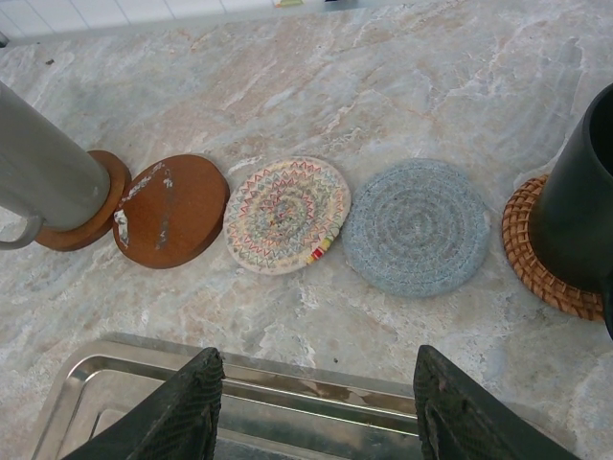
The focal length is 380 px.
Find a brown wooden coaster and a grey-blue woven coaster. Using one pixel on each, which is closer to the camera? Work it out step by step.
Brown wooden coaster: at (169, 215), depth ≈ 32.2 cm
Grey-blue woven coaster: at (416, 230), depth ≈ 26.7 cm
Compare the depths: 26.7 < 32.2
Answer: grey-blue woven coaster
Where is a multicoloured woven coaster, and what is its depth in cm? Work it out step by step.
Pixel: (283, 218)
Opposite edges: (230, 253), (343, 178)
Apparent size = √((343 - 230)² + (253 - 178)²) = 136 px
Physical size ≈ 10.6 cm
Depth = focal length × physical size / apparent size = 380 × 10.6 / 136 = 29.6 cm
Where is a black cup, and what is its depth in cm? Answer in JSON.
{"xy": [571, 216], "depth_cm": 18.7}
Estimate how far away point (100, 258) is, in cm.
33.7
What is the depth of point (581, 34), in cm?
31.2
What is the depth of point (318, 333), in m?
0.26
